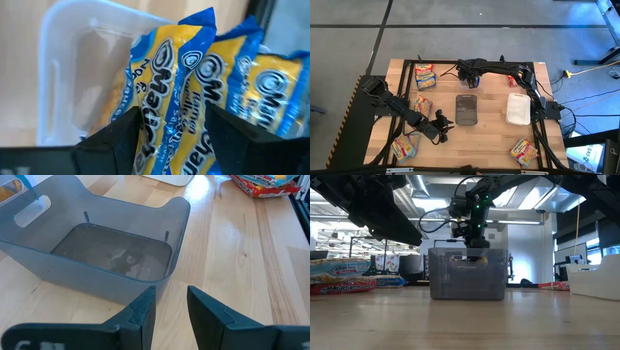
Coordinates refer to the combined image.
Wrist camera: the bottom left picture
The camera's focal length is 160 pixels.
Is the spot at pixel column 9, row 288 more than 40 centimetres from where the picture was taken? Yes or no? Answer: no
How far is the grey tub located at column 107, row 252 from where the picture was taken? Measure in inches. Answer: approximately 9.6 inches
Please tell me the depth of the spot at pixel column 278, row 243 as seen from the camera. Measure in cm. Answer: approximately 28.7 centimetres
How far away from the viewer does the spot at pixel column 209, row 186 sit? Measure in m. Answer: approximately 0.402 metres
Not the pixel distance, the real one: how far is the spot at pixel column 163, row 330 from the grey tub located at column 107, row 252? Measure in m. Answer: approximately 0.142 metres
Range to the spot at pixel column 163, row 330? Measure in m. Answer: approximately 0.185 metres
